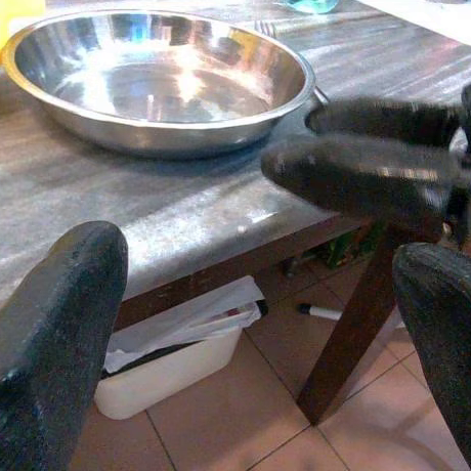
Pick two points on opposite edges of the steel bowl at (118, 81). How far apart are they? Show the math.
Real size ~ 14.5 cm
Opposite edges: (9, 73), (309, 95)
Size in the image = sqrt((309 - 9)**2 + (95 - 73)**2) = 301 px
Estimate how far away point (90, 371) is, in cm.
7.8
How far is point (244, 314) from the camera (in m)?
0.719
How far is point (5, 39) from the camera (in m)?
0.208
